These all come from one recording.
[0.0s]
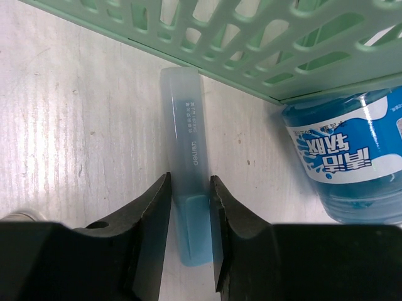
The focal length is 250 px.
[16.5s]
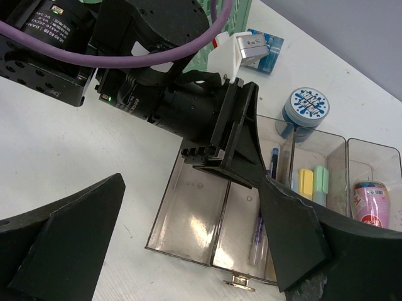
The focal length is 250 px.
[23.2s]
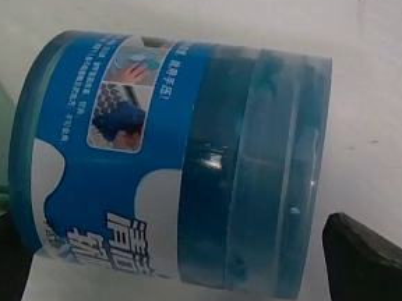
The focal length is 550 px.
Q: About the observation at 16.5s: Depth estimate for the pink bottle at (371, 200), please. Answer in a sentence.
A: The image puts the pink bottle at (371, 200) at a depth of 343 millimeters.
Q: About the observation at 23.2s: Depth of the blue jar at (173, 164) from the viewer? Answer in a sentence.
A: The blue jar at (173, 164) lies at roughly 116 millimeters from the camera.
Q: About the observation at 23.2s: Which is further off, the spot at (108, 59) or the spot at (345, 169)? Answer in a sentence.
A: Of the spot at (108, 59) and the spot at (345, 169), the more remote from the camera is the spot at (345, 169).
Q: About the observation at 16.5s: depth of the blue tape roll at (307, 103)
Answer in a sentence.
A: In camera coordinates, the blue tape roll at (307, 103) has a depth of 378 millimeters.
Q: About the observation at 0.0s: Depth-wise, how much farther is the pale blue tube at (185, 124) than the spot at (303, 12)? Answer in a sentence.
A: From the camera, the pale blue tube at (185, 124) is more distant than the spot at (303, 12) by 68 millimeters.
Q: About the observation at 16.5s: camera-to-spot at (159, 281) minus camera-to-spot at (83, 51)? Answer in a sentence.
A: Relative to the spot at (83, 51), the spot at (159, 281) is further back by 127 millimeters.
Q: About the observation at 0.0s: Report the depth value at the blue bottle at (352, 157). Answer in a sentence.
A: Judging by eye, the blue bottle at (352, 157) is 115 millimeters from the camera.
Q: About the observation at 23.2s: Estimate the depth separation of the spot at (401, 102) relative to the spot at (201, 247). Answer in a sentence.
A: Subtracting the depth of the spot at (201, 247) from that of the spot at (401, 102) gives 55 millimeters.
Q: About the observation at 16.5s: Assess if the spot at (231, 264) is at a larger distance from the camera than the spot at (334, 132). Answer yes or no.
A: no
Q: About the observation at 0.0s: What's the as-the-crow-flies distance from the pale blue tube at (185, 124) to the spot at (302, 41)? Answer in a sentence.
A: A straight line from the pale blue tube at (185, 124) to the spot at (302, 41) would be 72 millimeters long.
